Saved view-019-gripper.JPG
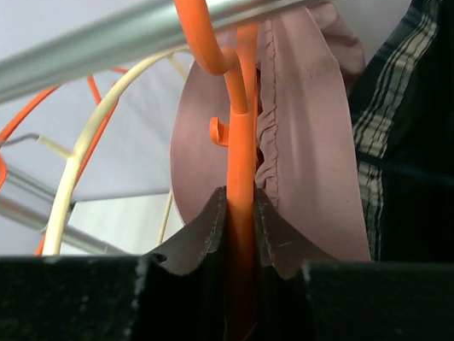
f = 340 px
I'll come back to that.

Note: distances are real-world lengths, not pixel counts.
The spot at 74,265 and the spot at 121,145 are 24.1 in apart.
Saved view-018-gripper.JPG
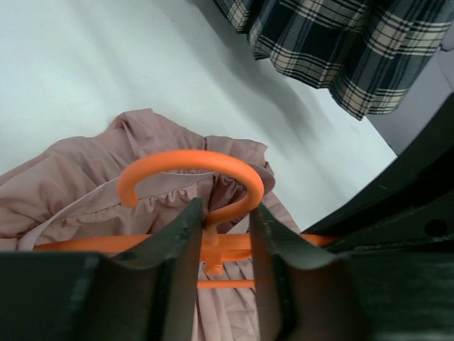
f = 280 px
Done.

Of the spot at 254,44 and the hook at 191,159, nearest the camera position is the hook at 191,159.
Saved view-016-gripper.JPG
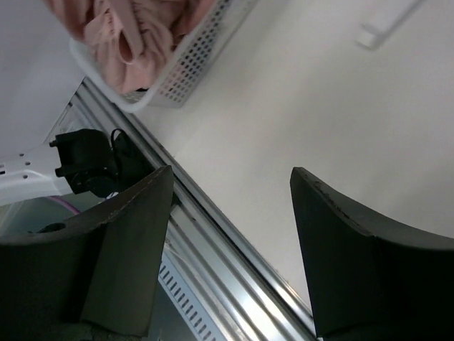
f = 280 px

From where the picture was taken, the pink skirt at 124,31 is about 13.8 in away.
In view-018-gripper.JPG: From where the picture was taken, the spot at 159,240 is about 3.5 in away.
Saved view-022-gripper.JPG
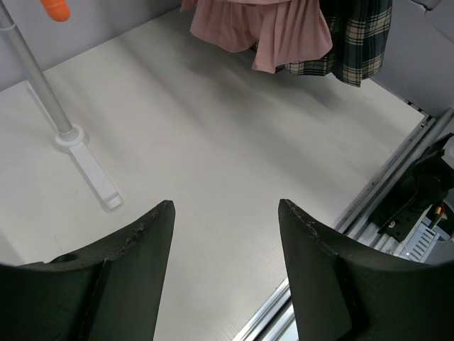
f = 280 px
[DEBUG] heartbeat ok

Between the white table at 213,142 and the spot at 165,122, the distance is 4.5 in.
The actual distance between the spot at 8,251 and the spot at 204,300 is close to 13.1 in.
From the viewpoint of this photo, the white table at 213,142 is 23.0 in away.
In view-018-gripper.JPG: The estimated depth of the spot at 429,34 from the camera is 11.9 in.
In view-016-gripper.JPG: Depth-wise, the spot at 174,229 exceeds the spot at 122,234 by 14.6 in.
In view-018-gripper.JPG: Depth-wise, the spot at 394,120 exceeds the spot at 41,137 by 13.0 in.
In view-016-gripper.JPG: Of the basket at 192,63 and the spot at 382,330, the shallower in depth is the spot at 382,330.
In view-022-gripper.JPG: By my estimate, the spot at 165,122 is 23.5 in from the camera.
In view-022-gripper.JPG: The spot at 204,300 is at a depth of 17.1 in.
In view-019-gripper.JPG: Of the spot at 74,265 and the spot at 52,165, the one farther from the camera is the spot at 52,165.
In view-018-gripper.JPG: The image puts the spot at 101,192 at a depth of 8.0 in.
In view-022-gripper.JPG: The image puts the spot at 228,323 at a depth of 16.6 in.
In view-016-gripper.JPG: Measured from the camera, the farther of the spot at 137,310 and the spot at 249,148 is the spot at 249,148.
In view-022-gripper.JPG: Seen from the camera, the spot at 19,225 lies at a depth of 18.6 in.
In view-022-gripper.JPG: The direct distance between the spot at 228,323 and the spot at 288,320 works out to 3.7 in.
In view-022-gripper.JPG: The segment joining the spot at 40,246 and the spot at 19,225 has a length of 2.3 in.
